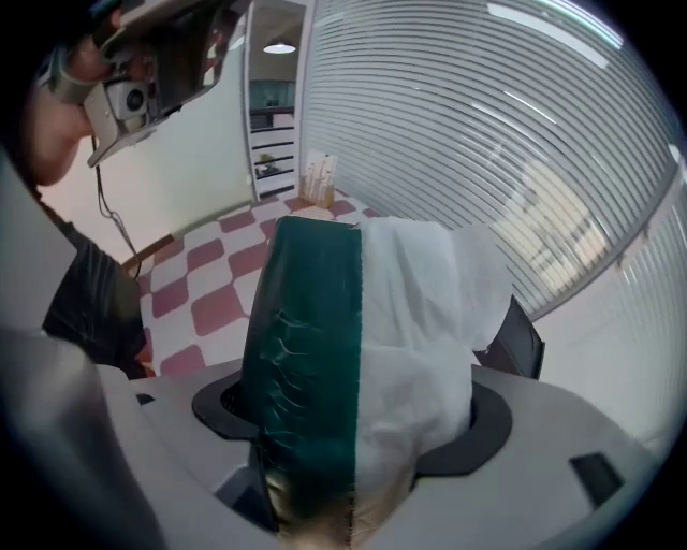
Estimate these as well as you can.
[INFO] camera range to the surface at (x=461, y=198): 38.1 centimeters
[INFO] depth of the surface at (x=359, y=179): 56.7 centimeters
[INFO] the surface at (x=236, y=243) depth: 43.6 centimeters
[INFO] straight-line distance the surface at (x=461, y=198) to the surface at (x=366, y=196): 32.8 centimeters
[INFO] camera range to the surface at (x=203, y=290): 32.6 centimeters
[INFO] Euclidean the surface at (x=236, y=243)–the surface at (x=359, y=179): 48.6 centimeters
